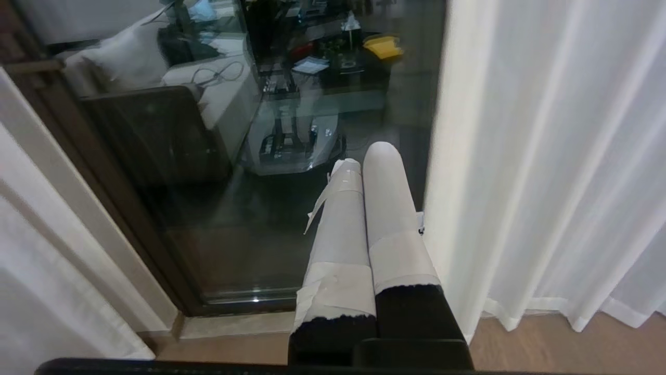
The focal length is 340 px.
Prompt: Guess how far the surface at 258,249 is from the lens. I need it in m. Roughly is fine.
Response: About 1.20 m.

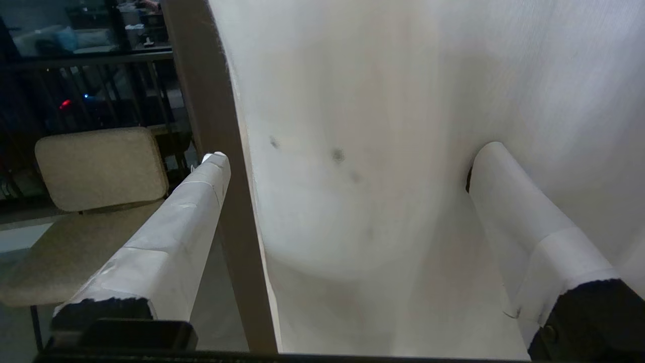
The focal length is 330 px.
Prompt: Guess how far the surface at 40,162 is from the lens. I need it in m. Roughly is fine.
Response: About 1.56 m.

